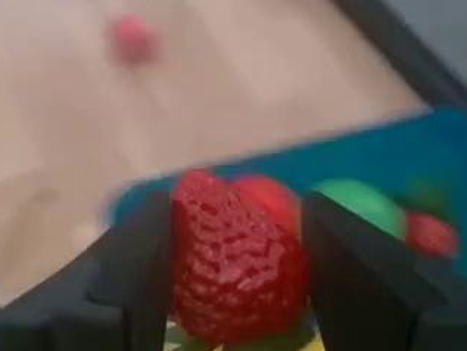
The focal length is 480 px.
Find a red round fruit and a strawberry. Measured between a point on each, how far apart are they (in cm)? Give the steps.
Red round fruit: at (430, 233), depth: about 24.0 cm
Strawberry: at (240, 260), depth: about 9.3 cm
Offset across the image: about 11.4 cm
Depth offset = 24.0 - 9.3 = 14.7 cm
Total distance = sqrt(offset across the image^2 + depth offset^2) = sqrt(11.4^2 + 14.7^2) = 18.6 cm
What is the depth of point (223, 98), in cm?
33.2
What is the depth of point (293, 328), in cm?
9.7
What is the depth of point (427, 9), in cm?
158.4
